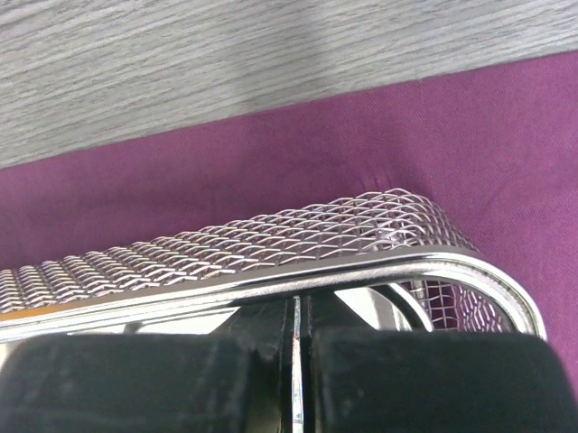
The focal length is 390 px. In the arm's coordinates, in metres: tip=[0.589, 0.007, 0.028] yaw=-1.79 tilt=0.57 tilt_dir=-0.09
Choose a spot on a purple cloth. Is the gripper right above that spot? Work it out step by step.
Purple cloth: pixel (544, 143)
Going straight down, the gripper lands at: (301, 260)
Gap right in the image ≈ 0.085 m
Gap up in the image ≈ 0.048 m
Image right, in the arm's axes = (cos(yaw), sin(yaw)) = (cos(-1.79), sin(-1.79)) = (-0.217, -0.976)
Image up, in the arm's axes = (-sin(yaw), cos(yaw)) = (0.976, -0.217)
Move = gap right × image right + gap up × image up = 0.085 × (-0.217, -0.976) + 0.048 × (0.976, -0.217) = (0.028, -0.093) m
Target = tip + move = (0.589, 0.007) + (0.028, -0.093) = (0.617, -0.086) m
Length of the move = √(0.028² + (-0.093)²) = 0.097 m
Lined up (within 0.02 m)? 0.097 ≥ 0.02, so no
